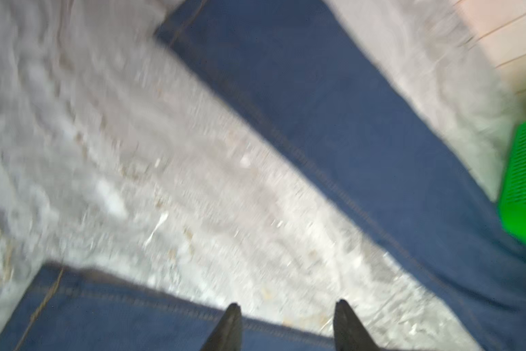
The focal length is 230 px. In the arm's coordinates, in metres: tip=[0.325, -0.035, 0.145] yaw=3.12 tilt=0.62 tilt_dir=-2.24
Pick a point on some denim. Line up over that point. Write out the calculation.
Denim: pixel (254, 33)
Going straight down, the gripper lands at: (227, 242)
Gap right in the picture ≈ 0.025 m
Gap up in the picture ≈ 0.194 m
Picture right, in the arm's axes = (cos(yaw), sin(yaw)) = (cos(3.12), sin(3.12)) = (-1.000, 0.022)
Picture up, in the arm's axes = (-sin(yaw), cos(yaw)) = (-0.022, -1.000)
Move = gap right × picture right + gap up × picture up = 0.025 × (-1.000, 0.022) + 0.194 × (-0.022, -1.000) = (-0.029, -0.193) m
Goal = tip + move = (0.325, -0.035) + (-0.029, -0.193) = (0.296, -0.228) m
Distance to move = √((-0.029)² + (-0.193)²) = 0.195 m
Lined up before moving (within 0.02 m)? 0.195 ≥ 0.02, so no
